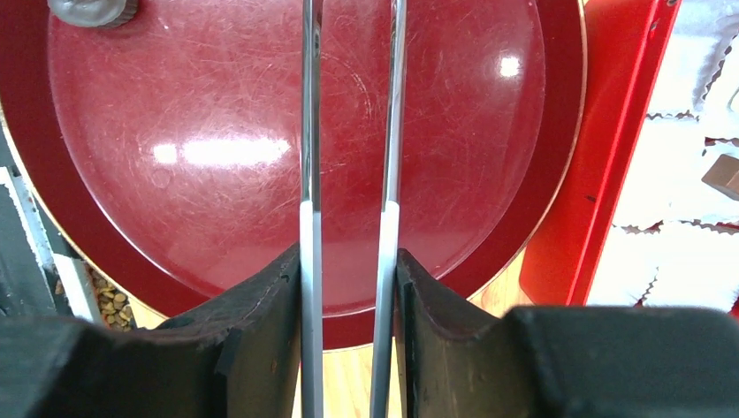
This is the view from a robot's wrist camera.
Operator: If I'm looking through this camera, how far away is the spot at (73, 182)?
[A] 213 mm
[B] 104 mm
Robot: A
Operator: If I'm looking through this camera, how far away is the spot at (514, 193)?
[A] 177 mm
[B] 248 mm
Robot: B
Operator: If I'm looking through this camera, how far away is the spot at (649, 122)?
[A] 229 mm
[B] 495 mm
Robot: A
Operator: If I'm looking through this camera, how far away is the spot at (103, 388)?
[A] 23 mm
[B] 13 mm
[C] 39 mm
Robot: C
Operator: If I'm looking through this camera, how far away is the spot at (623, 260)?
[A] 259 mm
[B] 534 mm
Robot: A
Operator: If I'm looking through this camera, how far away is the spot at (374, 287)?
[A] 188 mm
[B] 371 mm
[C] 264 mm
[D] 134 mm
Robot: C
